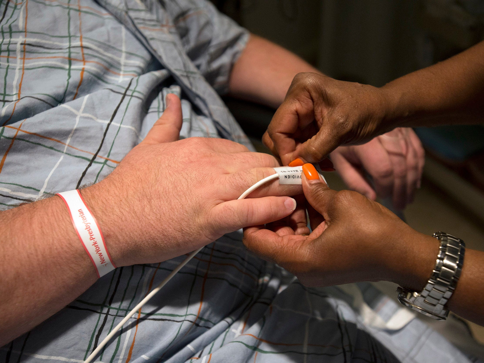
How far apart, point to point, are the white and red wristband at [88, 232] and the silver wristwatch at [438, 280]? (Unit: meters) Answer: Approx. 0.269 m.
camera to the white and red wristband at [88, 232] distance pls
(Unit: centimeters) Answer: Approx. 31.2 cm.
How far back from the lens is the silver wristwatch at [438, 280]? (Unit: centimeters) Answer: Approx. 28.7 cm.
